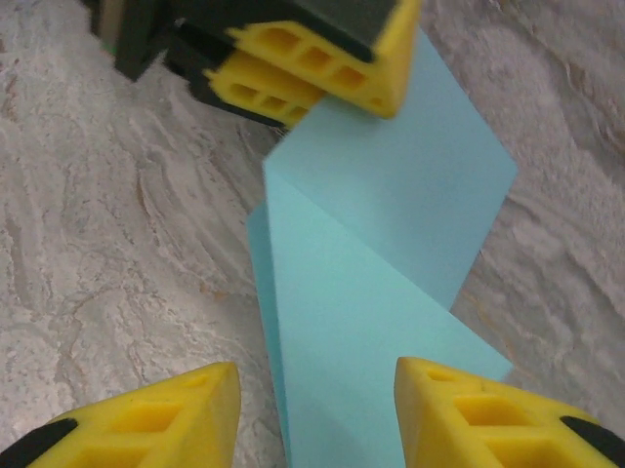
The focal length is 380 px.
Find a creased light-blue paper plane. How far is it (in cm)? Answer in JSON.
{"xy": [383, 207], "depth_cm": 14.2}
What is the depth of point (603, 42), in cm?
24.1
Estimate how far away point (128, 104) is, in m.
0.20
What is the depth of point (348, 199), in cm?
13.3
